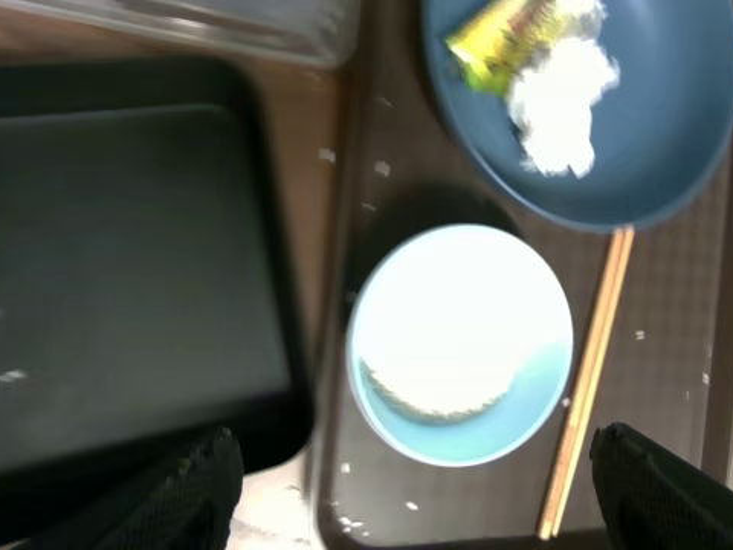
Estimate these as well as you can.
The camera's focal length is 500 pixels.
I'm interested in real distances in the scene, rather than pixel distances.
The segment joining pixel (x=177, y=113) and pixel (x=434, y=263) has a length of 14.9 cm.
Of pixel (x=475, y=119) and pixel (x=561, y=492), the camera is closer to pixel (x=475, y=119).
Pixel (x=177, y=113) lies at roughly 25.5 cm from the camera.
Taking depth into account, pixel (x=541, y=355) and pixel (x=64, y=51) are 28.2 cm apart.
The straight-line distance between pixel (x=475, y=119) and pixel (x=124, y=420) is 23.8 cm.
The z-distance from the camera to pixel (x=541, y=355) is 26.9 cm.
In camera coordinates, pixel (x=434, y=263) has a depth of 26.3 cm.
